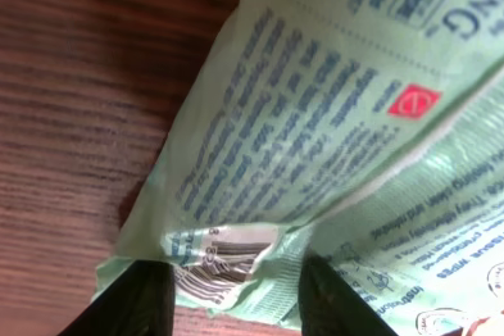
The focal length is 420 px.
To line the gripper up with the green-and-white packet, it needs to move 2.8 cm to the right.
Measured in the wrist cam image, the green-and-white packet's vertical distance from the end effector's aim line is 4.4 cm up.
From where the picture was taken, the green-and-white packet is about 6.4 cm away.
